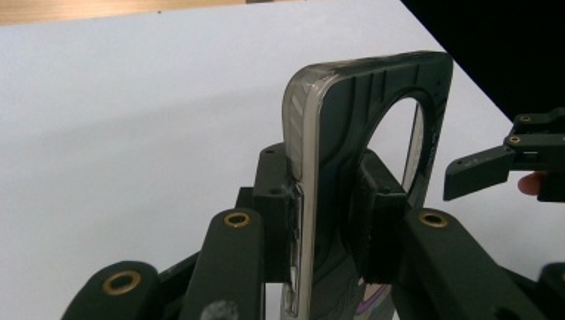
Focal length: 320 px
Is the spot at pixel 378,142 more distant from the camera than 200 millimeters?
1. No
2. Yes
2

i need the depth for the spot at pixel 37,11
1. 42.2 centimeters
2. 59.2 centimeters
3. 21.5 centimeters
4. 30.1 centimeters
4

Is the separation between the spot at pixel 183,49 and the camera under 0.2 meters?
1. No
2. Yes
1

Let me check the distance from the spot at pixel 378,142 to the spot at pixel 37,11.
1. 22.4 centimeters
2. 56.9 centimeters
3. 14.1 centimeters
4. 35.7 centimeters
4

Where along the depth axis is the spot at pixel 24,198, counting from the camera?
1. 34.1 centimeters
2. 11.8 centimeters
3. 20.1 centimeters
3

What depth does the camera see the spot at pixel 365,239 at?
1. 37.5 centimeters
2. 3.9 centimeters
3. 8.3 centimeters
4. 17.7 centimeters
3

